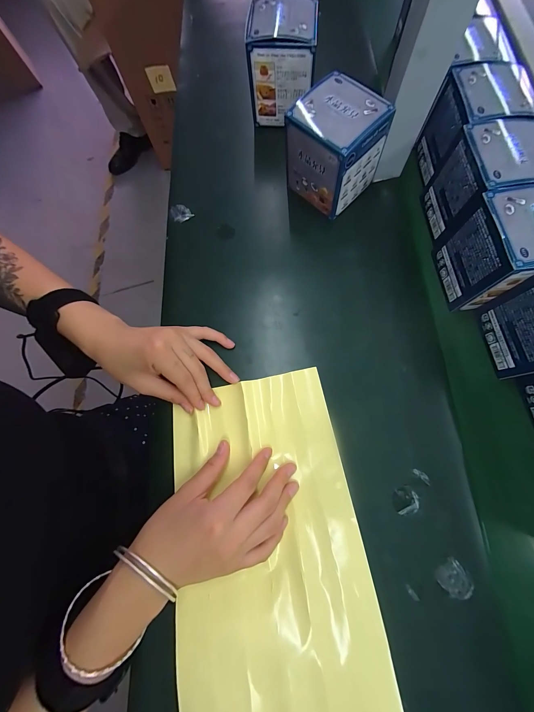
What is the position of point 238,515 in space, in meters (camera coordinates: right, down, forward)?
(-0.021, 0.129, 0.231)

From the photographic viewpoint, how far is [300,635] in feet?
0.73

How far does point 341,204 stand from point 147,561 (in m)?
0.40

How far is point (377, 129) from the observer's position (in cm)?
25.3

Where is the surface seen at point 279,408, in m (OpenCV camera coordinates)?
(0.016, 0.054, 0.289)

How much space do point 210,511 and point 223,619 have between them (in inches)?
3.89

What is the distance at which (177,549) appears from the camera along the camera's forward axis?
21.7cm

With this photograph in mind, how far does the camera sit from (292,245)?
1.204 feet

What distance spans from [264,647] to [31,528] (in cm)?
28.8

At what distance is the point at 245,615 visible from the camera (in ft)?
0.78

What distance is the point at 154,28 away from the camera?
862mm

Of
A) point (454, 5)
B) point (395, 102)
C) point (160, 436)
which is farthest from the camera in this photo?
point (160, 436)

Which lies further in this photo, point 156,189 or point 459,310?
point 156,189

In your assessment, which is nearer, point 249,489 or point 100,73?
point 249,489

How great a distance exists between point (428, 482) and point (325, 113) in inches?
14.73

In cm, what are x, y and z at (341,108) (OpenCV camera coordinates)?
(7.6, -24.6, 25.2)

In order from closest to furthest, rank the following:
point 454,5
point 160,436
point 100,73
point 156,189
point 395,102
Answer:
1. point 454,5
2. point 395,102
3. point 160,436
4. point 100,73
5. point 156,189

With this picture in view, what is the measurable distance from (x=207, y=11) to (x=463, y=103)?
51.2cm

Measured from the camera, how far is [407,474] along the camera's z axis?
260 millimetres

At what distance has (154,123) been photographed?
1.18 meters

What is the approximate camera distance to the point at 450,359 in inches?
12.63

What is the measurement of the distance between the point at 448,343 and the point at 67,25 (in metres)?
1.65

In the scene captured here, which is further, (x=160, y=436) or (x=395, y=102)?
(x=160, y=436)
